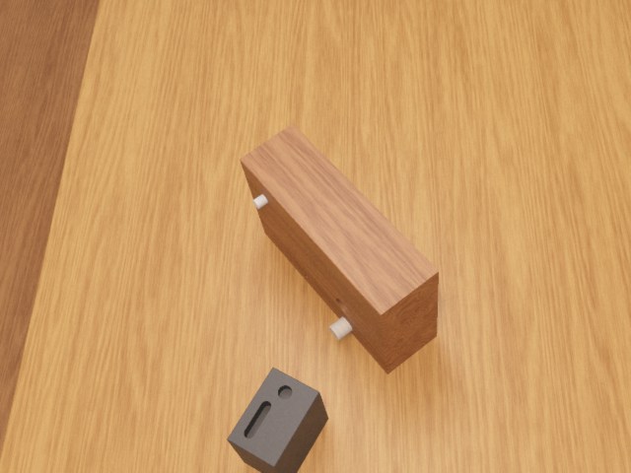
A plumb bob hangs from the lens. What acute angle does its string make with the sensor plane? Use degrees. 59
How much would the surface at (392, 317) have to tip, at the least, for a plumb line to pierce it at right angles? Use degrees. 90
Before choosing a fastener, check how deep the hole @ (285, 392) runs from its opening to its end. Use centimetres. 0.8
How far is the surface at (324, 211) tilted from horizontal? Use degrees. 0
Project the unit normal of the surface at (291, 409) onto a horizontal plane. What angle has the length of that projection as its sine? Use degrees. 0
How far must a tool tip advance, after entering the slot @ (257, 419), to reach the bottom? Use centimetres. 1.1
